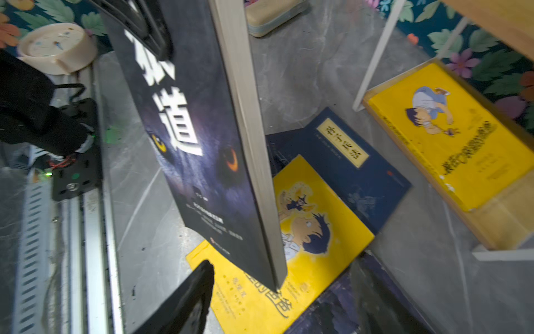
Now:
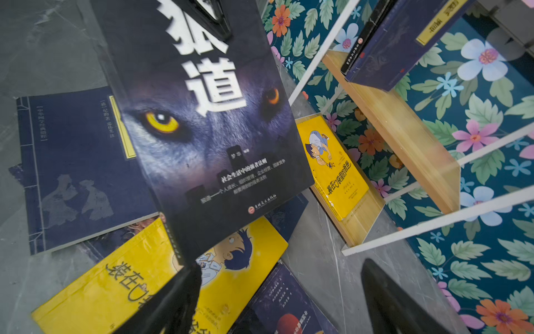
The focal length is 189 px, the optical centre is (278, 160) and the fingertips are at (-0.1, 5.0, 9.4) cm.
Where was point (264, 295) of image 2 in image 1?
[349, 284]
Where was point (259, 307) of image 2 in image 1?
[342, 294]
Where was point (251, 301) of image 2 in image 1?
[332, 286]
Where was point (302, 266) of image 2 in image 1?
[402, 261]
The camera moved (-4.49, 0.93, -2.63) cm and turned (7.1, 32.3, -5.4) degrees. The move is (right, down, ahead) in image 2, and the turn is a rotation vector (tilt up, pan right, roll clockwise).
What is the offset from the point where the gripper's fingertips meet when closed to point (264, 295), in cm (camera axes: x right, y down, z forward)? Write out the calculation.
In image 1: (349, 284)
Lens distortion: small
Without the rotation = (349, 284) rotated by (-7.1, -32.3, 5.4) degrees = (226, 318)
Disparity in x = 226 - 264 = -38 px
Pixels from centre = 226 - 278 = -52 px
Depth = (focal length × move right - pixels from centre × move ahead) / disparity = (189 × (-4.49) - (-52) × (-2.63)) / (-38) = (-848.61 - 136.76) / (-38) = -985.37 / (-38) = 25.9 cm
Right of the camera ≈ -2.0 cm
Down from the camera ≈ 17.4 cm
From the fingertips = (right, down, depth) - fingertips = (-2.0, 17.4, 25.9) - (-0.1, 5.0, 9.4) = (-1.9, 12.4, 16.5) cm
Is that point where the fingertips would close? no
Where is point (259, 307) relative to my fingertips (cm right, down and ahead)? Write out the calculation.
In image 1: (342, 294)
Lens distortion: small
Without the rotation = (342, 294) rotated by (-7.1, -32.3, 5.4) degrees = (218, 332)
Disparity in x = 218 - 259 = -41 px
Pixels from centre = 218 - 278 = -60 px
Depth = (focal length × move right - pixels from centre × move ahead) / disparity = (189 × (-4.49) - (-60) × (-2.63)) / (-41) = (-848.61 - 157.8) / (-41) = -1006.41 / (-41) = 24.5 cm
Right of the camera ≈ -2.6 cm
Down from the camera ≈ 17.9 cm
From the fingertips = (right, down, depth) - fingertips = (-2.6, 17.9, 24.5) - (-0.1, 5.0, 9.4) = (-2.5, 12.9, 15.1) cm
Is that point where the fingertips would close? no
